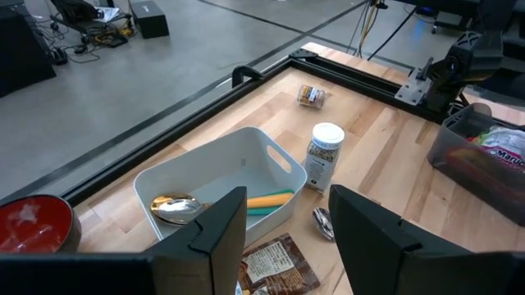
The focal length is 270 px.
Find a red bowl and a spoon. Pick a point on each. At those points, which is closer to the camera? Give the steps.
Red bowl: at (41, 229), depth ≈ 32.4 cm
Spoon: at (175, 208), depth ≈ 35.9 cm
Compare the depths: 32.4 < 35.9
Closer: red bowl
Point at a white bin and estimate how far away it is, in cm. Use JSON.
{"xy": [230, 163], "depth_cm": 43.5}
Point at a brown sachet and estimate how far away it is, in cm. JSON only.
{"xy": [276, 274], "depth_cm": 32.7}
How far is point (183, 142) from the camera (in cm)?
50.2
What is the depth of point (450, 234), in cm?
38.2
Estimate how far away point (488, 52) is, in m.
0.451
